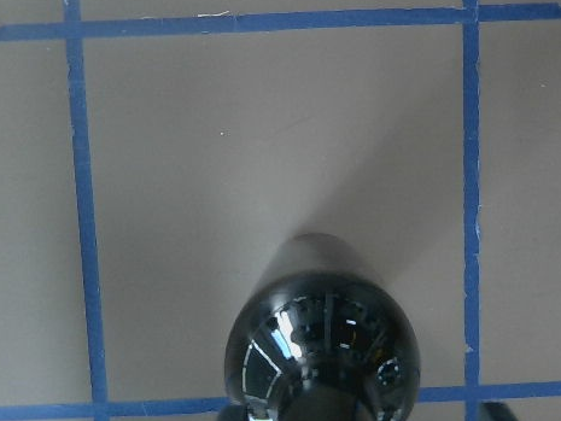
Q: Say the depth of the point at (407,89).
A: 0.341 meters
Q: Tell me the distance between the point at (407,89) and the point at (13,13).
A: 0.243 meters
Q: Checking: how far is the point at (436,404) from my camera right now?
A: 0.356 meters
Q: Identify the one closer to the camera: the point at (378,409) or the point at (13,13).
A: the point at (378,409)
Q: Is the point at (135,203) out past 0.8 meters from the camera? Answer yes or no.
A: no
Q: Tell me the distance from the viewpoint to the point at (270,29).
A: 0.343 meters
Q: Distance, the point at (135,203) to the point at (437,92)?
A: 0.200 meters
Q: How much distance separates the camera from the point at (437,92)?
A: 0.339 meters
